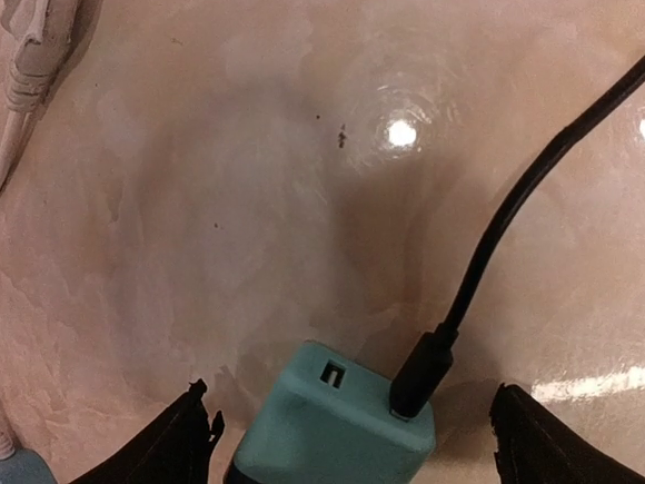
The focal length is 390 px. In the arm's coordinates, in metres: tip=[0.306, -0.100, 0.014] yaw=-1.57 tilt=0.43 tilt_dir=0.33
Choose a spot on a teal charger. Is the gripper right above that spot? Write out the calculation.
Teal charger: pixel (331, 430)
Going straight down, the gripper lands at: (350, 411)
Gap right in the picture ≈ -0.001 m
Gap up in the picture ≈ 0.006 m, ignoring height (the point only appears below the landing spot because of the viewpoint)
Picture right, in the arm's axes = (cos(yaw), sin(yaw)) = (cos(-1.57), sin(-1.57)) = (0.001, -1.000)
Picture up, in the arm's axes = (-sin(yaw), cos(yaw)) = (1.000, 0.001)
Move = gap right × picture right + gap up × picture up = -0.001 × (0.001, -1.000) + 0.006 × (1.000, 0.001) = (0.006, 0.001) m
New position = tip + move = (0.306, -0.100) + (0.006, 0.001) = (0.312, -0.099) m
Distance to move = √(0.006² + 0.001²) = 0.006 m
Lined up (within 0.02 m)? 0.006 < 0.02, so yes
